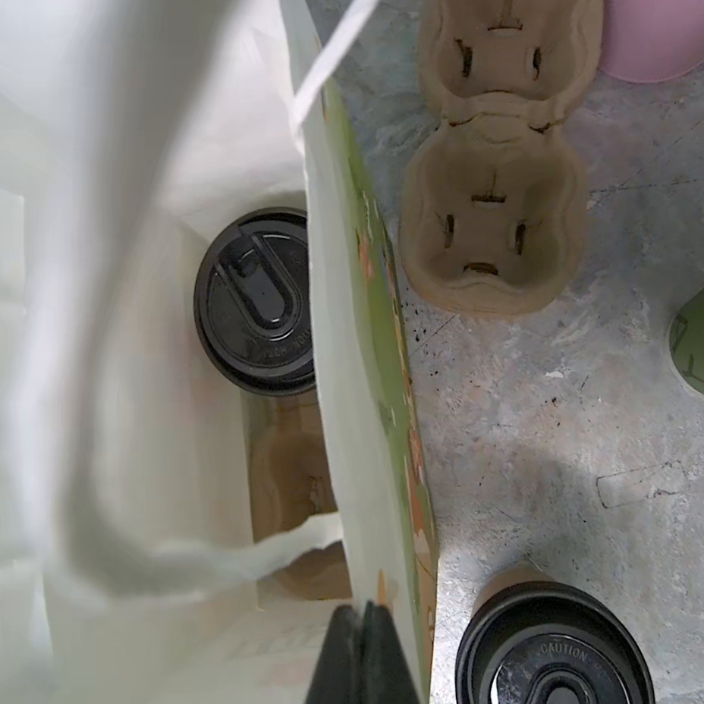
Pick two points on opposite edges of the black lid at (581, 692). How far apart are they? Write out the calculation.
True size: about 8.5 cm
Edges: (457, 692), (652, 692)
Size in the image = 652 - 457 = 195 px
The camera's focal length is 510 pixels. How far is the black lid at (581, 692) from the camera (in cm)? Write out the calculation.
Distance from the camera = focal length * true size / size in the image = 510 * 8.5 / 195 = 22.2 cm
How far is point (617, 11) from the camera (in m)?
0.320
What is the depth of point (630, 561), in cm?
32.3
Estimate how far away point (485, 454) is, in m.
0.345
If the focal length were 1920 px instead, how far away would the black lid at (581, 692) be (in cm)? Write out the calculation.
Distance from the camera = focal length * true size / size in the image = 1920 * 8.5 / 195 = 83.7 cm
